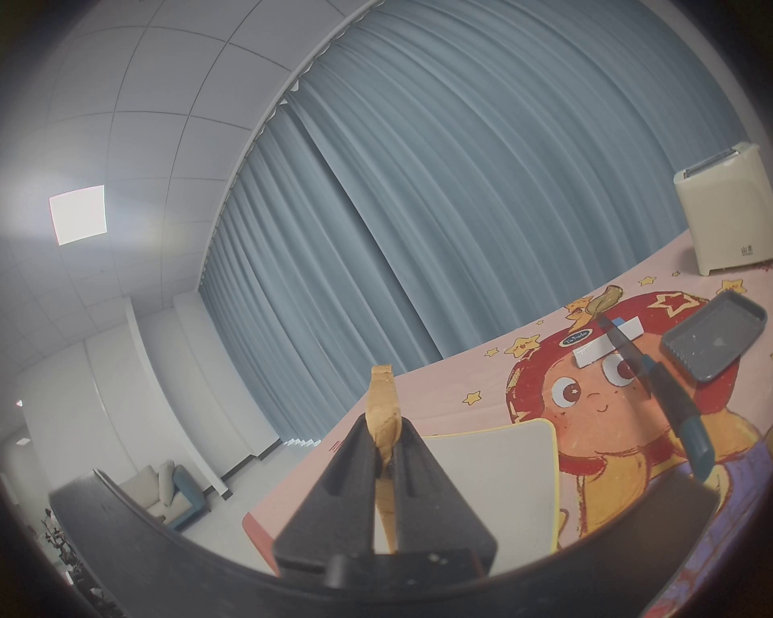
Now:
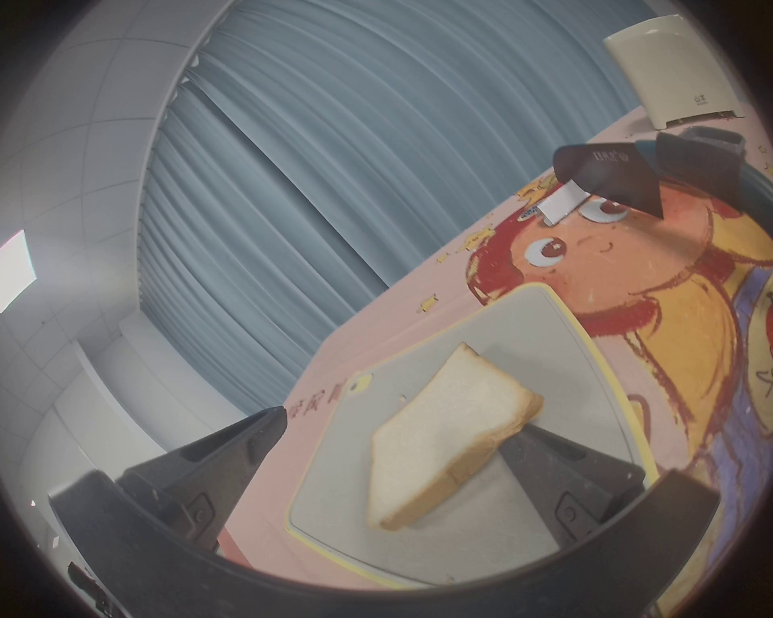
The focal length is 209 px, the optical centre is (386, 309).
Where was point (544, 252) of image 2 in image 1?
[564, 393]
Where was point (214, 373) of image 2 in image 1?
[249, 372]
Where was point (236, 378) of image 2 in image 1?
[269, 383]
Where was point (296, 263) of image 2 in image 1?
[357, 303]
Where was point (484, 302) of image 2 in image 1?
[513, 419]
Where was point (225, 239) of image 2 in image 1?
[297, 264]
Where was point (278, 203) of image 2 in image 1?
[353, 248]
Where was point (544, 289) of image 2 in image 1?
[550, 427]
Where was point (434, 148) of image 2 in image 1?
[502, 228]
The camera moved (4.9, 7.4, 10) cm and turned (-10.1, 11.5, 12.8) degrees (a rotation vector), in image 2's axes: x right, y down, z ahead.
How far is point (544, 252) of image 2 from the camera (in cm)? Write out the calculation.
Match in image 1: (564, 393)
Lens distortion: too large to triangulate
Depth ≈ 17.3 cm
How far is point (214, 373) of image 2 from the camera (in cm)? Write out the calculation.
Match in image 1: (249, 372)
Lens distortion: too large to triangulate
Depth ≈ 213.0 cm
